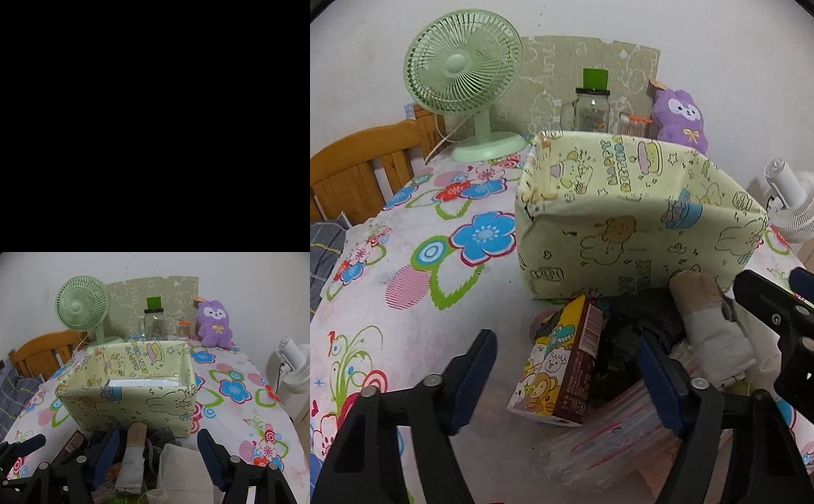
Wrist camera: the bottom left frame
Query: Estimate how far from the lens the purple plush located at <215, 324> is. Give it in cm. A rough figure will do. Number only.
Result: 46
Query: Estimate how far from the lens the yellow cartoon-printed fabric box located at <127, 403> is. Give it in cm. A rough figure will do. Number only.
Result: 16
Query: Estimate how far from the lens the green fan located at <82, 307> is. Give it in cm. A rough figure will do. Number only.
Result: 38
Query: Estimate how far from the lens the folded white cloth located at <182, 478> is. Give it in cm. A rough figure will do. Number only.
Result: 11
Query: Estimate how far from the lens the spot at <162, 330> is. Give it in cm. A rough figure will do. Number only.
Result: 50
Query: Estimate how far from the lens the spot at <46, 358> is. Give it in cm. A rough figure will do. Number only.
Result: 74
